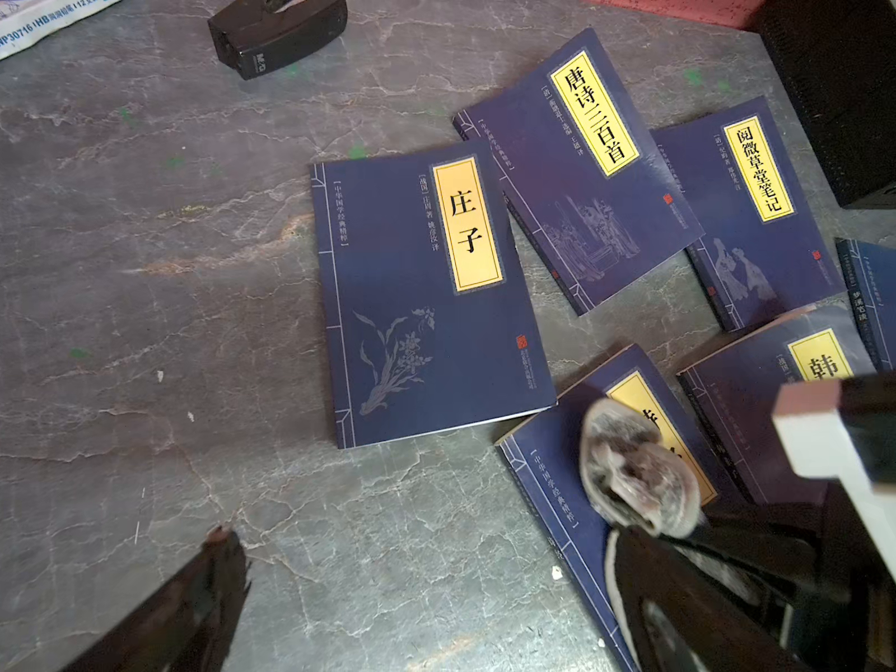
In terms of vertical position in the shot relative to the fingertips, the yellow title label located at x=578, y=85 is further up.
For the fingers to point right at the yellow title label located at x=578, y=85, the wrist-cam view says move up.
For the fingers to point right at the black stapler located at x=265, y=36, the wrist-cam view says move up.
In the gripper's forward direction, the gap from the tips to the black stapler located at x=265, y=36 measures 0.273 m.
